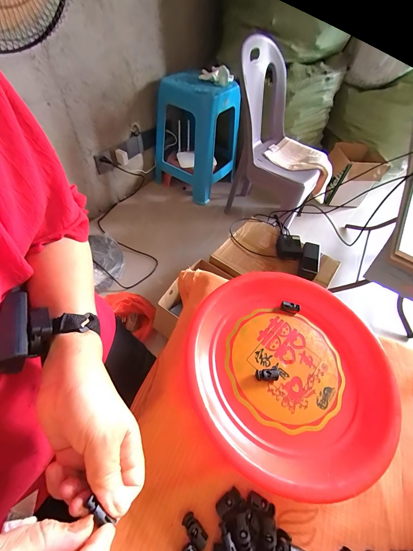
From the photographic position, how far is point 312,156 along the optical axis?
1.095 m

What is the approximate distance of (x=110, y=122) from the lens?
3.377 ft

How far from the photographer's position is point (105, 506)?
0.615 ft

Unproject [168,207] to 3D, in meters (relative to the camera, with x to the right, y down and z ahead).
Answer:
(-0.211, -0.381, 1.369)

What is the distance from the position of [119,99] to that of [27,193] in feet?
3.337

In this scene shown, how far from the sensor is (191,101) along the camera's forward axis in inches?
39.45

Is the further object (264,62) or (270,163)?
(270,163)

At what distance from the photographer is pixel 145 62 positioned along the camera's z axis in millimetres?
1004

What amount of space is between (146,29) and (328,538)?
1420 millimetres

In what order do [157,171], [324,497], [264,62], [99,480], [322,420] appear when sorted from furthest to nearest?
[157,171]
[264,62]
[322,420]
[324,497]
[99,480]

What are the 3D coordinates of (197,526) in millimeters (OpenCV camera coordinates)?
(-9, 237, 231)

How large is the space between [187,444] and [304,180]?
1.106m

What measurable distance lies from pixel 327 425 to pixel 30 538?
0.945 ft

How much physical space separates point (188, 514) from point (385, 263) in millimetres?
596

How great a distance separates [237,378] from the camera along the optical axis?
305mm

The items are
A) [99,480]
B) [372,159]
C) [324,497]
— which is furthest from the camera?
[372,159]

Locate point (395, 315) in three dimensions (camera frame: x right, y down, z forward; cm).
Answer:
(79.4, 16.9, 102.6)

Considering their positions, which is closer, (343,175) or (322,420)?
(322,420)

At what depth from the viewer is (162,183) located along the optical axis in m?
1.336

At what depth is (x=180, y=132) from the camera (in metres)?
1.238

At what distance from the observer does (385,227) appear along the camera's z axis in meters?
1.203

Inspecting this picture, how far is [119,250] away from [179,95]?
27.69 inches

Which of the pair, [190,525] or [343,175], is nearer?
[190,525]
